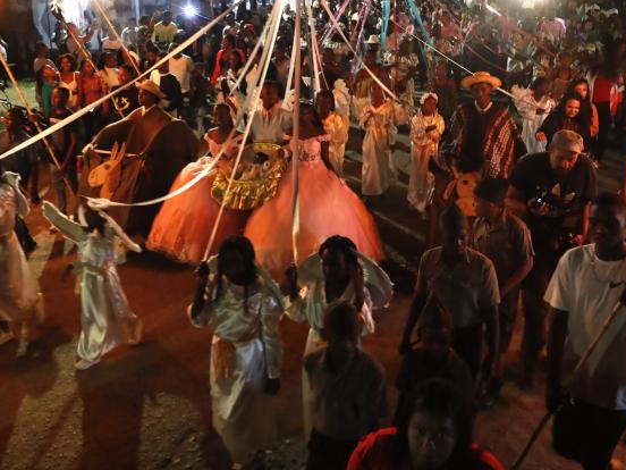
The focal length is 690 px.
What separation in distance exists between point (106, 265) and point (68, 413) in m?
1.15

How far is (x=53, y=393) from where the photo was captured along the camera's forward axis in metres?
5.31

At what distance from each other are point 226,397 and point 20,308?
103 inches

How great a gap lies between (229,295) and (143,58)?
39.3 ft

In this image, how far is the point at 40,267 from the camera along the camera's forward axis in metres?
7.57

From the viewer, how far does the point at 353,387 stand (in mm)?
3345

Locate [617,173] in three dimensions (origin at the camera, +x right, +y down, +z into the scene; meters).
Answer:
(4.80, -0.99, 11.13)

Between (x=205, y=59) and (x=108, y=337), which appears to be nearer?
(x=108, y=337)

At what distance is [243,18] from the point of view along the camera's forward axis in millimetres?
24237

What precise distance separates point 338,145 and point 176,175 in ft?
9.07

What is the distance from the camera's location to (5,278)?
18.9ft

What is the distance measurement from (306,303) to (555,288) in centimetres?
143

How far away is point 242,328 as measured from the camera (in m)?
4.08

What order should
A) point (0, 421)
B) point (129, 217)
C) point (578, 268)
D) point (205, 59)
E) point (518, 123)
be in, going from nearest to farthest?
point (578, 268)
point (0, 421)
point (129, 217)
point (518, 123)
point (205, 59)

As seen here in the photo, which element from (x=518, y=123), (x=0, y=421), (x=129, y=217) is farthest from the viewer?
(x=518, y=123)

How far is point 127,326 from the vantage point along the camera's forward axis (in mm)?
5745

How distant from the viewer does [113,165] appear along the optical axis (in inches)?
309

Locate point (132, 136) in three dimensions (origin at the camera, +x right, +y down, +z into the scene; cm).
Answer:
(-215, -117, 801)

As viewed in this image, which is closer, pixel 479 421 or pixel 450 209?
pixel 450 209

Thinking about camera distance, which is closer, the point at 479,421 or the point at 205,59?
the point at 479,421

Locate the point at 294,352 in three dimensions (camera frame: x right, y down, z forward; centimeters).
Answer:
(-17, 100, 594)

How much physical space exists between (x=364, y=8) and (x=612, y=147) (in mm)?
5404

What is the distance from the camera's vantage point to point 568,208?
5433mm
